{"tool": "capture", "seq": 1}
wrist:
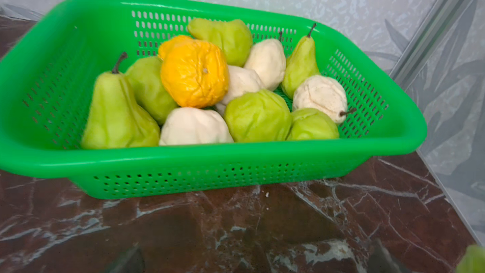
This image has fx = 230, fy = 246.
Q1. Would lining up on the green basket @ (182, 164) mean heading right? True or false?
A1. false

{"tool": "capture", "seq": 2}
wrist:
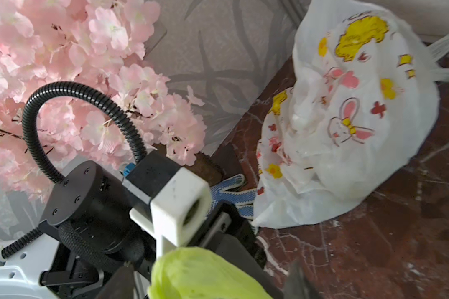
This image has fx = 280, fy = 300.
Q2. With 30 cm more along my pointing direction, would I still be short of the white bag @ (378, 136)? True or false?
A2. false

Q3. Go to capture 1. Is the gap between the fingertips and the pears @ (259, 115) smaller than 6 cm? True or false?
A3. false

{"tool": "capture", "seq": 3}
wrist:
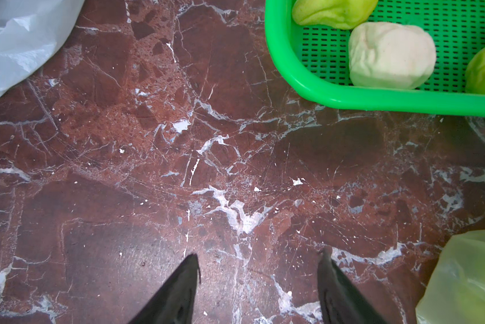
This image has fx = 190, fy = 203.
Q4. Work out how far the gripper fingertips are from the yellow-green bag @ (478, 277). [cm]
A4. approximately 24.0 cm

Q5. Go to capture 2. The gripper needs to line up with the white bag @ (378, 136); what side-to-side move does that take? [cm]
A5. right by 22.4 cm

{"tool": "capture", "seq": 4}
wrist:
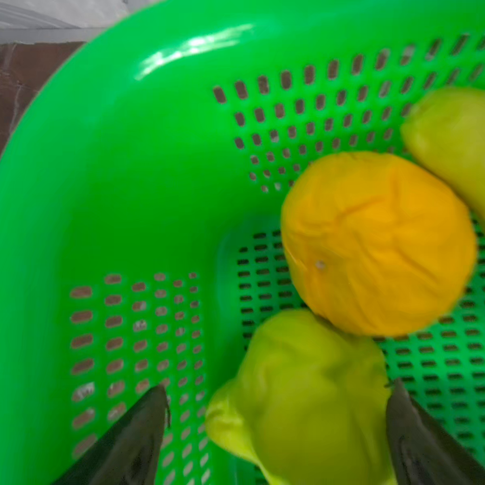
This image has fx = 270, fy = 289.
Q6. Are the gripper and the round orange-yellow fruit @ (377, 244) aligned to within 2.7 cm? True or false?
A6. false

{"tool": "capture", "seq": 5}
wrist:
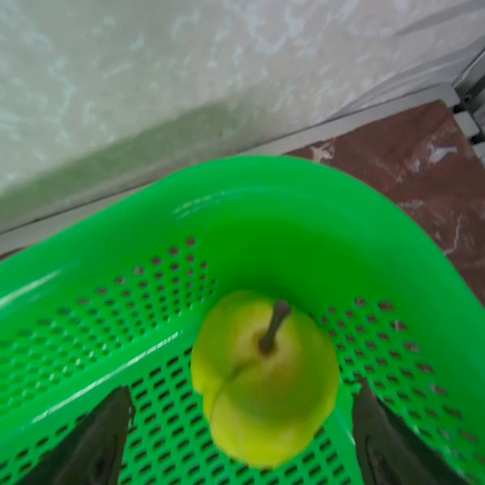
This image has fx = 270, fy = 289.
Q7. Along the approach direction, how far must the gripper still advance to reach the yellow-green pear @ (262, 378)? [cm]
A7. approximately 1.5 cm

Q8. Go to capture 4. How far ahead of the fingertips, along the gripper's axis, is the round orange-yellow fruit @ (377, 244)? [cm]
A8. approximately 1.5 cm

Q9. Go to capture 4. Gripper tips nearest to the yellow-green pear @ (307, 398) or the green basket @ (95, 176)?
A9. the yellow-green pear

